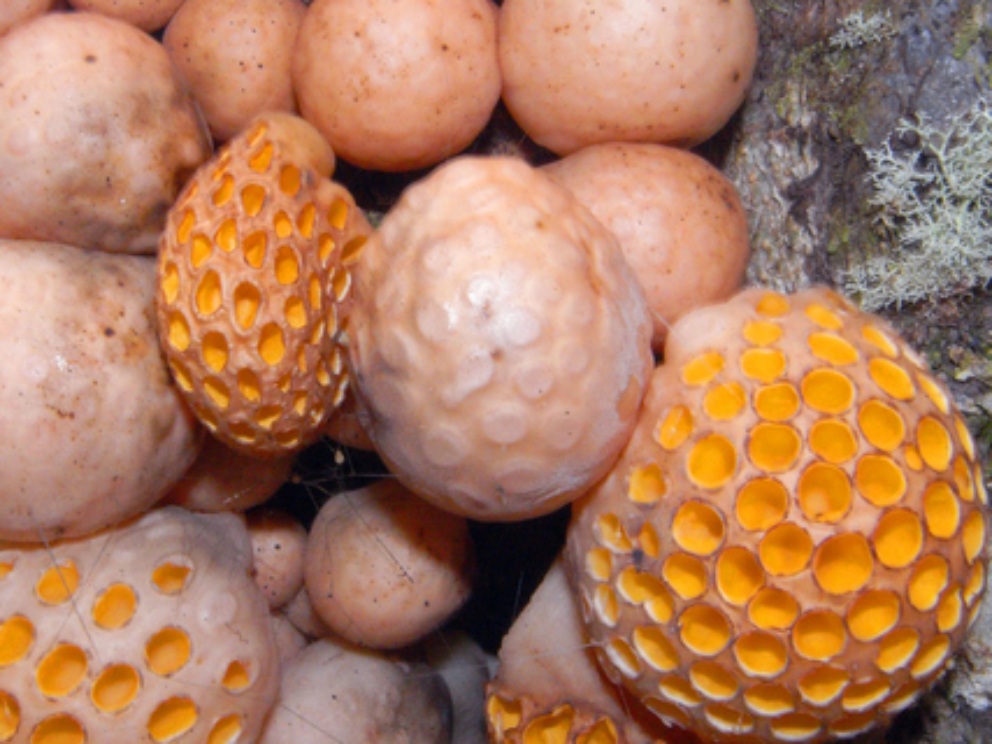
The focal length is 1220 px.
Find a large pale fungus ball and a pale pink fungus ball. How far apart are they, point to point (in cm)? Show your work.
Large pale fungus ball: at (786, 526), depth ≈ 11.3 cm
Pale pink fungus ball: at (498, 342), depth ≈ 11.3 cm
Offset in the image plane ≈ 3.2 cm
Depth offset = 11.3 − 11.3 = 0.0 cm
Distance = √(offset in the image plane² + depth offset²) = √(3.2² + 0.0²) = 3.2 cm
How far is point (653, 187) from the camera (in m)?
0.133
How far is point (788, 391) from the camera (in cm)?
11.6
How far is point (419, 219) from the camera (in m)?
0.119
